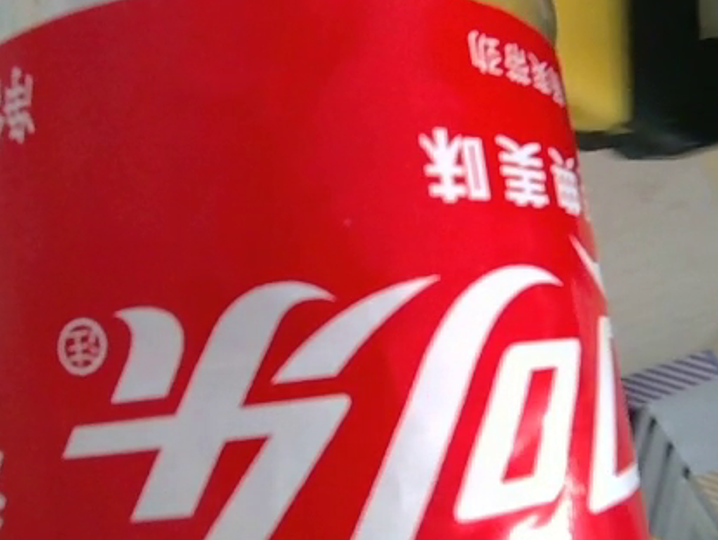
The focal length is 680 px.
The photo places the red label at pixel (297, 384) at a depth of 5 centimeters.
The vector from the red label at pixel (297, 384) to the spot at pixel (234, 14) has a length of 3 centimeters.
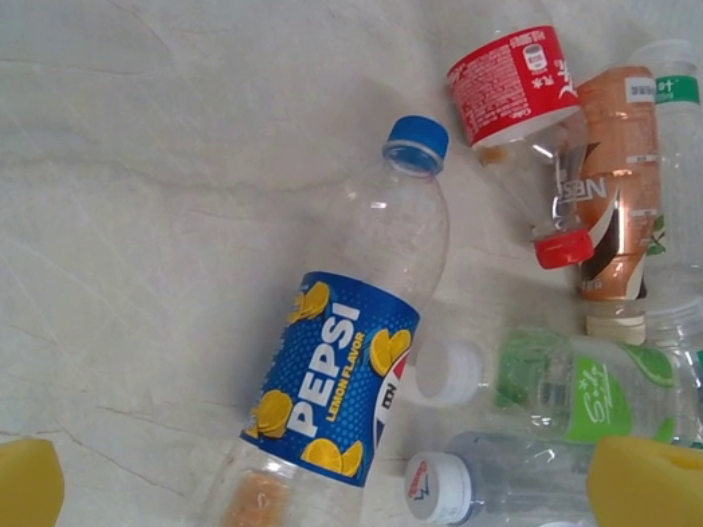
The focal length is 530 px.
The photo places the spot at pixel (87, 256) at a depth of 23 centimeters.
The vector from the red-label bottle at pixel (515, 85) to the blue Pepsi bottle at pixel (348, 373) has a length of 18 centimeters.
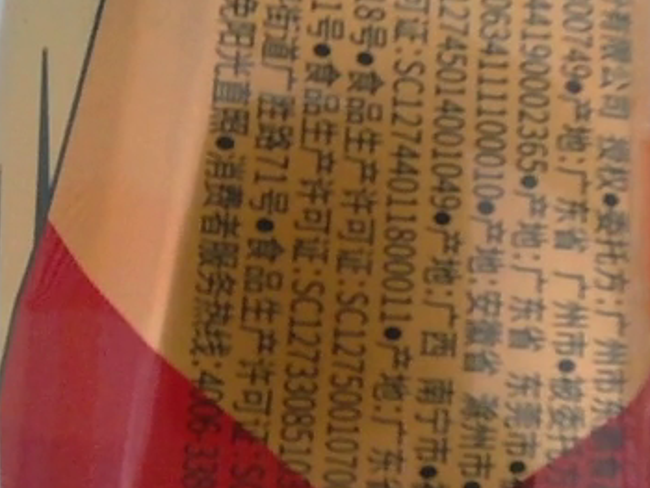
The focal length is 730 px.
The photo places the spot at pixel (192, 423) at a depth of 5 centimeters.
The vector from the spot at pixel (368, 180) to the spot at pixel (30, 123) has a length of 3 centimeters.
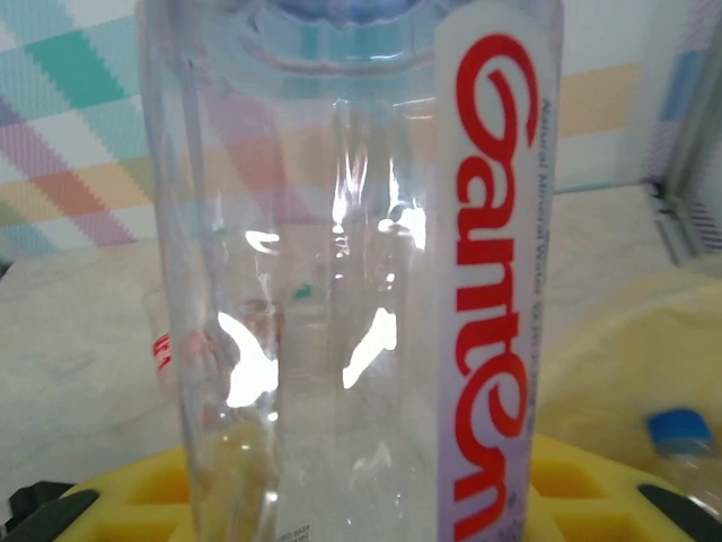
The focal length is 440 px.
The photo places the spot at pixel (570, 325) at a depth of 50 centimeters.
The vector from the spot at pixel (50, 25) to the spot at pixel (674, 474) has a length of 72 centimeters.
